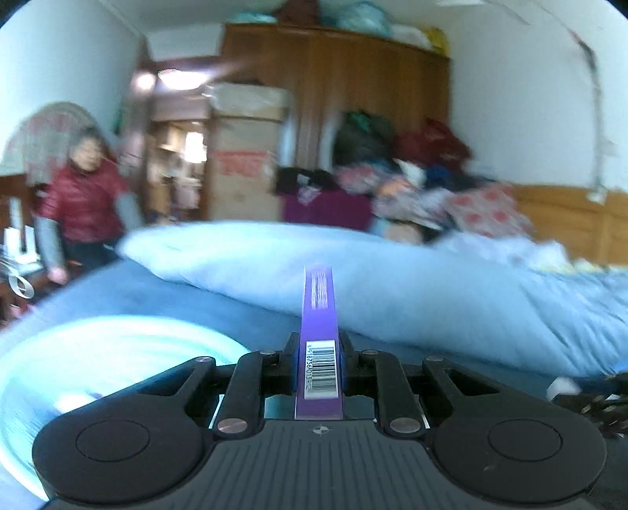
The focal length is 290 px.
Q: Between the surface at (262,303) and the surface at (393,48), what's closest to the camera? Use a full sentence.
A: Out of the surface at (262,303) and the surface at (393,48), closest to the camera is the surface at (262,303).
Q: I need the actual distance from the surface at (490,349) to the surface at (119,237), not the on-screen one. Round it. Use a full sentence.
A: The actual distance between the surface at (490,349) and the surface at (119,237) is close to 1.8 metres.
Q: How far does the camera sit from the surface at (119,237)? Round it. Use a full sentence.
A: The camera sees the surface at (119,237) at a depth of 1.4 metres.
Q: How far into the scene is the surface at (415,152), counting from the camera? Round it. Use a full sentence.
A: From the lens, the surface at (415,152) is about 1.7 metres away.
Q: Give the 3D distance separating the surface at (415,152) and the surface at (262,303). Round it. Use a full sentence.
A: Measured point to point, the surface at (415,152) and the surface at (262,303) are 1.5 metres apart.
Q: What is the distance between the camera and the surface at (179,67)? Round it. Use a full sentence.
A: The camera is separated from the surface at (179,67) by 2.1 metres.
